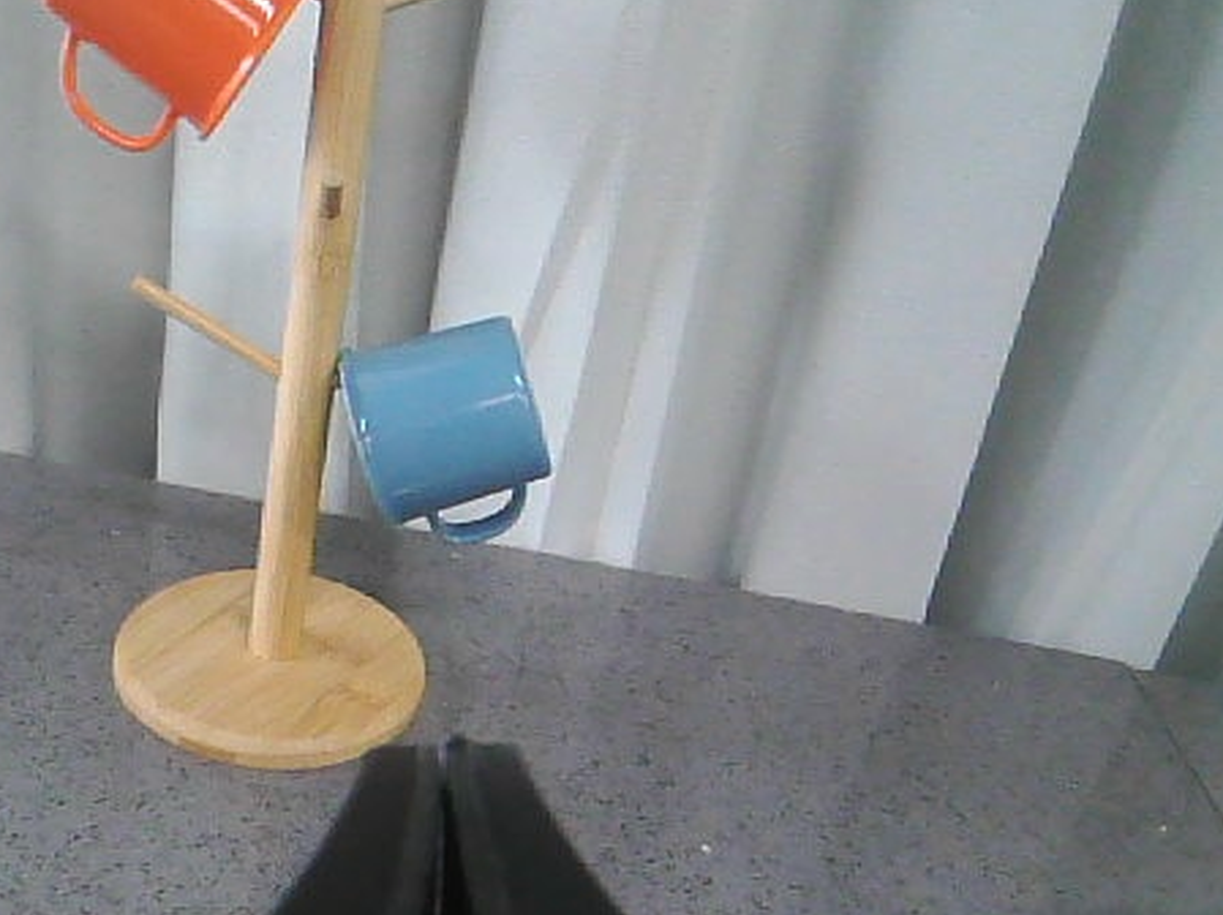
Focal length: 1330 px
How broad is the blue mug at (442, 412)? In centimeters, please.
About 6.8 cm, judging by the image.
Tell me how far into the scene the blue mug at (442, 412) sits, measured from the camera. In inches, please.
Depth: 19.3 in.
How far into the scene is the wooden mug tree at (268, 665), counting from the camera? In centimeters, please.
It's about 55.6 cm away.
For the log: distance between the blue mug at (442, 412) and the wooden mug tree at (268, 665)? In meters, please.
Close to 0.141 m.
